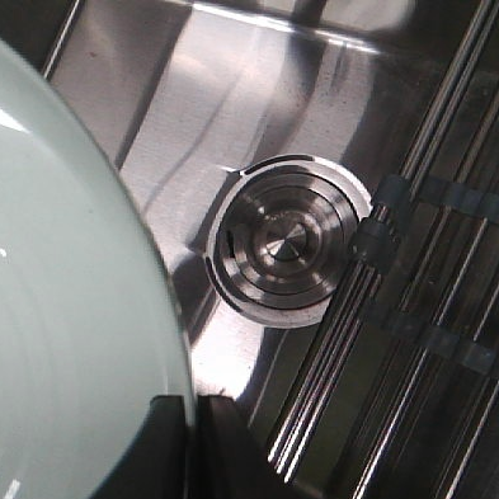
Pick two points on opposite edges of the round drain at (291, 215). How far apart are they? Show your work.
Actual span: about 13.6 cm
Edge pixels: (247, 315), (317, 157)
Apparent span = sqrt((317 - 247)^2 + (315 - 157)^2) = 173 px
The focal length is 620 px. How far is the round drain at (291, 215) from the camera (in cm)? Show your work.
Distance = focal length * actual span / apparent span = 620 * 13.6 / 173 = 48.7 cm
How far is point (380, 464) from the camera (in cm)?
34.4
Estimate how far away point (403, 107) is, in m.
0.469
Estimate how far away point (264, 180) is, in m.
0.504
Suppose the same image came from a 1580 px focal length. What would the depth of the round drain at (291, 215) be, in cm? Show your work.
Distance = focal length * actual span / apparent span = 1580 * 13.6 / 173 = 124.2 cm
